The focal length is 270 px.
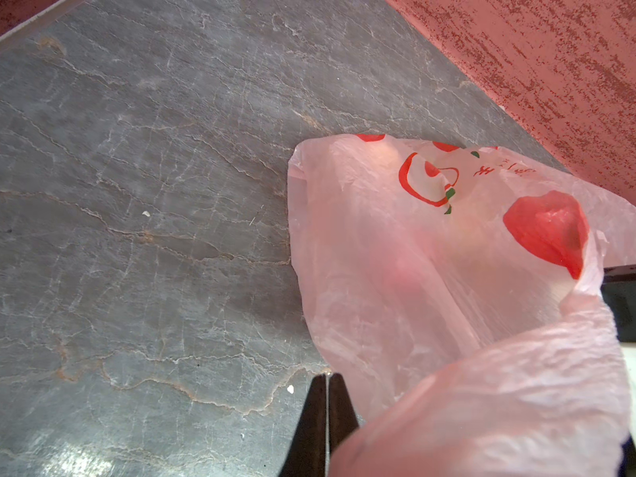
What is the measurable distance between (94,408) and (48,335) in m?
0.057

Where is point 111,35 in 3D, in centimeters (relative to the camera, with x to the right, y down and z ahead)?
(-19.9, -18.4, 26.5)

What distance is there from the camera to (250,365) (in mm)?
235

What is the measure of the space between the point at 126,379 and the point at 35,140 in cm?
19.1

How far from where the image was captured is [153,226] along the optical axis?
23.6cm

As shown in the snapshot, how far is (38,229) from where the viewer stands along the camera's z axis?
0.681ft

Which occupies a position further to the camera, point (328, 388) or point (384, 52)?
point (384, 52)

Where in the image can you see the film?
(382,268)

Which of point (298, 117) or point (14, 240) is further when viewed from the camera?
point (298, 117)

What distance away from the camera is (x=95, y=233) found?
0.219 meters

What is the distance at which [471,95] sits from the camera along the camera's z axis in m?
0.476

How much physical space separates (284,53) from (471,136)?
324 mm

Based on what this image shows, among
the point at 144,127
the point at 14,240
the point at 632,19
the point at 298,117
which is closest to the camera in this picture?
the point at 14,240

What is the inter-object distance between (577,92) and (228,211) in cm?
62.2

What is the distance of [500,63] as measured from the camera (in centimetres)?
47.4

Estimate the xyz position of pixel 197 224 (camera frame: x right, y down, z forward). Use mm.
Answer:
(-110, -12, 249)

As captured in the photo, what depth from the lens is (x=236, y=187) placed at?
0.271 m

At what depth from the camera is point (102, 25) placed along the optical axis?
0.867 feet
